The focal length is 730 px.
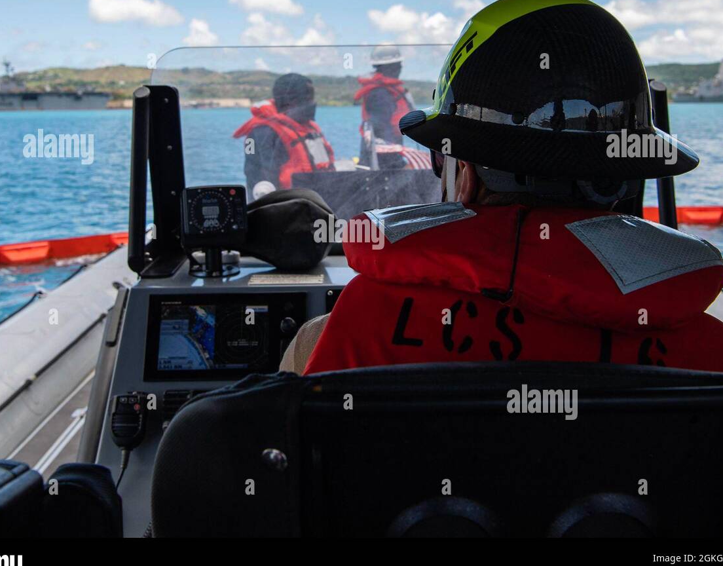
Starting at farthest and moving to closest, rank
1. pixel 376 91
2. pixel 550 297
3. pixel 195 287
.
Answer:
1. pixel 376 91
2. pixel 195 287
3. pixel 550 297

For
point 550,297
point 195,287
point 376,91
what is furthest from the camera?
point 376,91

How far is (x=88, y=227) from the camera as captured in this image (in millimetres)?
18013

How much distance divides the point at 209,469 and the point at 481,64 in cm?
72

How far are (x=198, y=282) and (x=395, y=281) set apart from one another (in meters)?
1.39

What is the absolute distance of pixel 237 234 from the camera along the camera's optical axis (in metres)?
2.27

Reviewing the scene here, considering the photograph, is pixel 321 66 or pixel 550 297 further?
pixel 321 66

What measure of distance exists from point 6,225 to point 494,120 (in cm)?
2024

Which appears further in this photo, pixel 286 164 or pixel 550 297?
pixel 286 164

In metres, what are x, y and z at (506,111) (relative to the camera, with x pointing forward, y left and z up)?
(1.08, -0.21, 0.25)

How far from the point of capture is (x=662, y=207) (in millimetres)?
2527

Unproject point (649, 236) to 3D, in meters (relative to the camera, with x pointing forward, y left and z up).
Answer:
(0.96, -0.37, 0.06)

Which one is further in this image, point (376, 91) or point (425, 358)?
point (376, 91)

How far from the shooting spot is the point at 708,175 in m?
20.8

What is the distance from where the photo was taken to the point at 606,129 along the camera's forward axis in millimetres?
1089

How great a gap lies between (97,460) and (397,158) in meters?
1.41

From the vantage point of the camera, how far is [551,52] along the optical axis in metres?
1.06

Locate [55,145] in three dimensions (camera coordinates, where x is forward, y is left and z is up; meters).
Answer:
(2.48, 1.05, 0.47)

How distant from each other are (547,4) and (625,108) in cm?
20

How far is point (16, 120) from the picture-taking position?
7342 centimetres

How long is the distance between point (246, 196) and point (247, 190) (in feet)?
0.87

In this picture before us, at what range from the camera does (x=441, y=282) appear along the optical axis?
36.9 inches

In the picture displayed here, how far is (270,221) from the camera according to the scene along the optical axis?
2319mm
